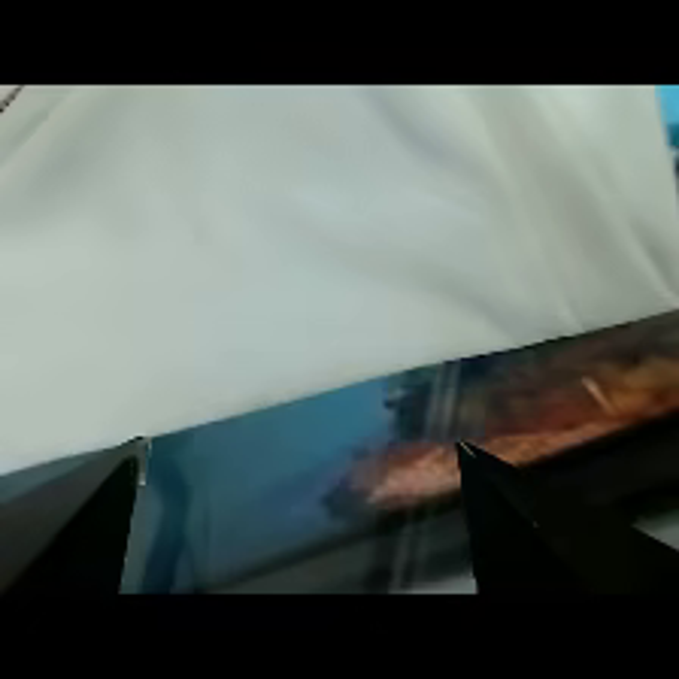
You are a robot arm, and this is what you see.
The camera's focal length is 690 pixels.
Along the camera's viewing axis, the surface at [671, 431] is 7.3 inches out.
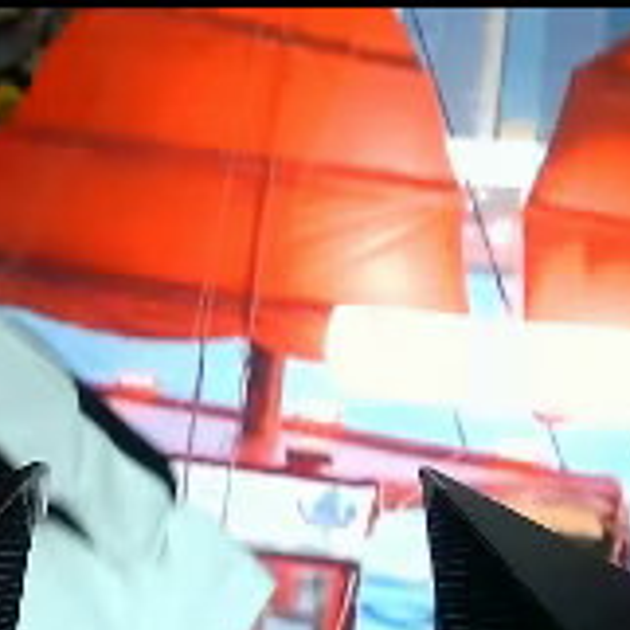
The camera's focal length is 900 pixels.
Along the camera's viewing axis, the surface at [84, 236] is 22.8 inches out.
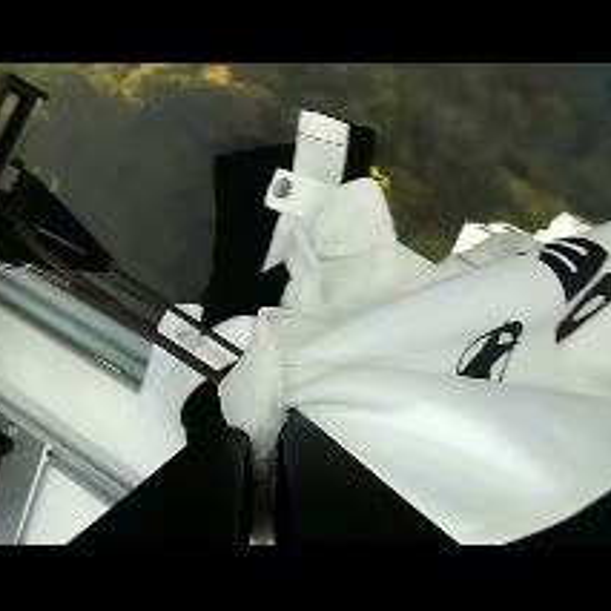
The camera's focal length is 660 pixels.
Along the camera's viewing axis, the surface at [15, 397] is 24.0 inches out.
